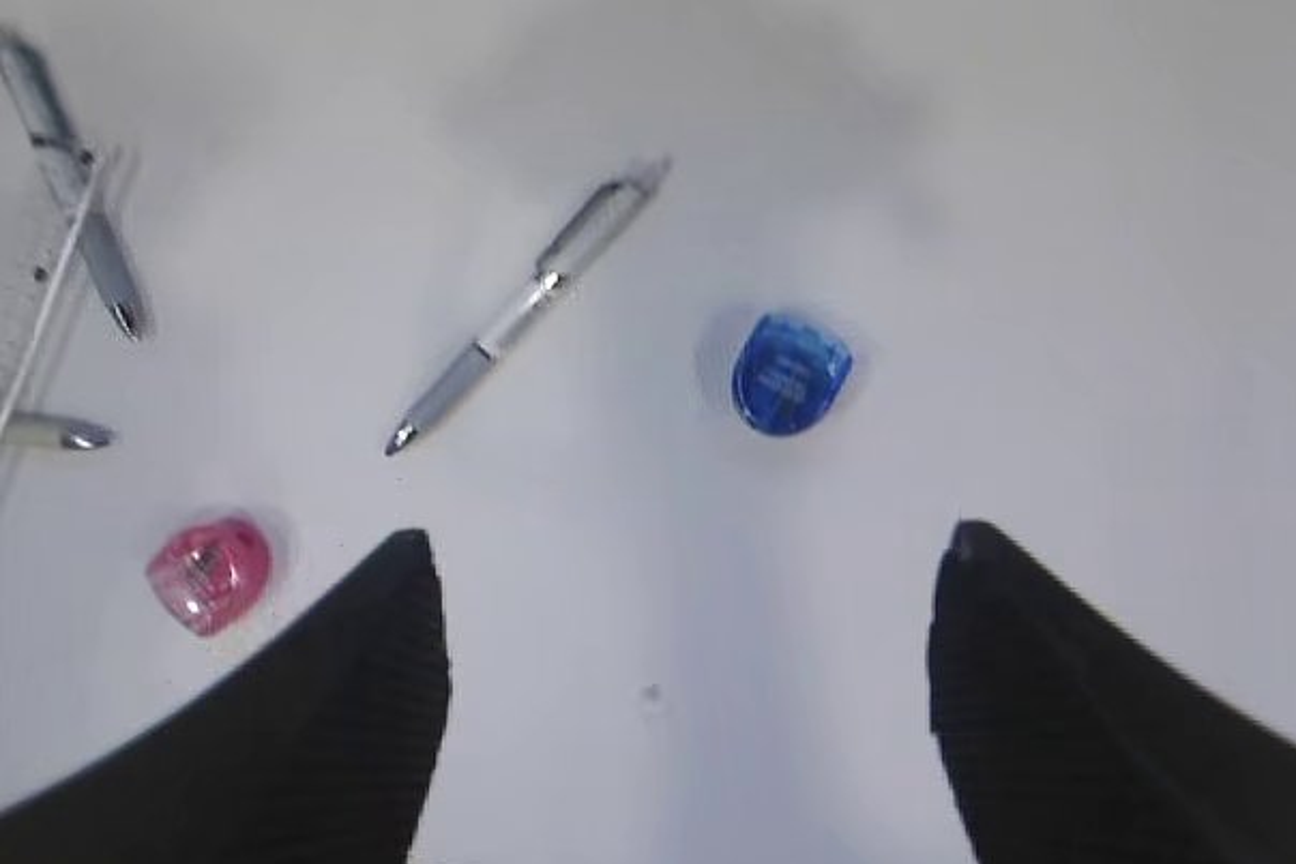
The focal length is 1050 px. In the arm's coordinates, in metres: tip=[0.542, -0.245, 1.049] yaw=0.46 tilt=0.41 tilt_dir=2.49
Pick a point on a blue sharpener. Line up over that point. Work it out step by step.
Blue sharpener: pixel (786, 371)
Spot straight below the gripper: (800, 364)
Offset right in the picture ≈ -0.005 m
Offset up in the picture ≈ -0.003 m
Picture right, in the arm's axes = (cos(yaw), sin(yaw)) = (cos(0.46), sin(0.46)) = (0.896, 0.444)
Picture up, in the arm's axes = (-sin(yaw), cos(yaw)) = (-0.444, 0.896)
Move = offset right × picture right + offset up × picture up = -0.005 × (0.896, 0.444) + (-0.003) × (-0.444, 0.896) = (-0.003, -0.005) m
Target = tip + move = (0.542, -0.245) + (-0.003, -0.005) = (0.539, -0.250) m
Length of the move = √((-0.003)² + (-0.005)²) = 0.006 m
Lined up before the move (within 0.02 m)? 0.006 < 0.02, so yes
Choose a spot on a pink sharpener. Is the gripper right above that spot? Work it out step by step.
Pink sharpener: pixel (211, 573)
Spot straight below the gripper: (800, 364)
Offset right in the picture ≈ -0.217 m
Offset up in the picture ≈ -0.079 m
Picture right, in the arm's axes = (cos(yaw), sin(yaw)) = (cos(0.46), sin(0.46)) = (0.896, 0.444)
Picture up, in the arm's axes = (-sin(yaw), cos(yaw)) = (-0.444, 0.896)
Move = offset right × picture right + offset up × picture up = -0.217 × (0.896, 0.444) + (-0.079) × (-0.444, 0.896) = (-0.159, -0.167) m
Target = tip + move = (0.542, -0.245) + (-0.159, -0.167) = (0.383, -0.412) m
Length of the move = √((-0.159)² + (-0.167)²) = 0.231 m
Lined up (within 0.02 m)? 0.231 ≥ 0.02, so no
